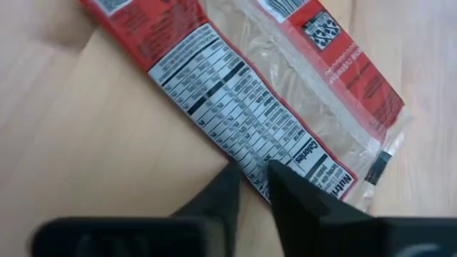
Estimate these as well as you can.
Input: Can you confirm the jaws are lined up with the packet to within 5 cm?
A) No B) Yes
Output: B
